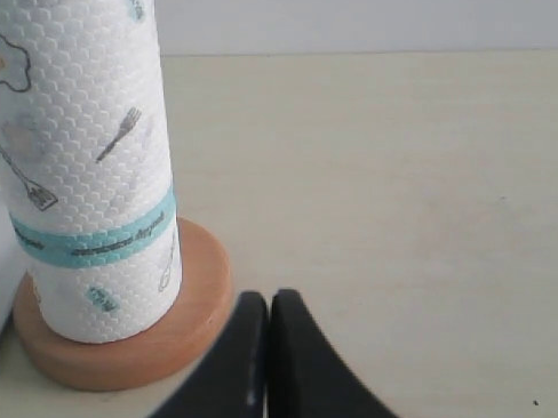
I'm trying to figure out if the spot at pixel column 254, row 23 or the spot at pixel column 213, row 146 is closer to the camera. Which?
the spot at pixel column 213, row 146
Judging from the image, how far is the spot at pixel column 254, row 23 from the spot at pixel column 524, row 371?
466 mm
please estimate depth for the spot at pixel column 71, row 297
269 mm
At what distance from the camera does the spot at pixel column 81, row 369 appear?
291 mm
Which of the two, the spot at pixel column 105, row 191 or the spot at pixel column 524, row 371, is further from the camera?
the spot at pixel column 524, row 371
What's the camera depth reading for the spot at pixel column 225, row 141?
499 mm
